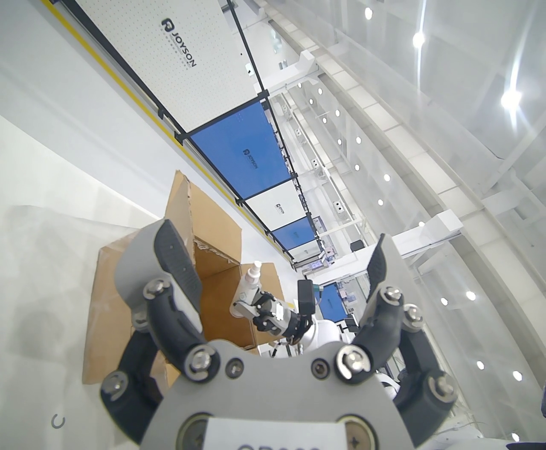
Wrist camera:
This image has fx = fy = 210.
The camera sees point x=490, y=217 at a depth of 3.9 m.
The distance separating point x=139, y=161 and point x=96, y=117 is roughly 0.4 m.
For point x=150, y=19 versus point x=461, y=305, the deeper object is point x=461, y=305.
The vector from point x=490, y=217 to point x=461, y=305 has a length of 2.5 m.
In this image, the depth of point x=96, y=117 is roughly 1.3 m.
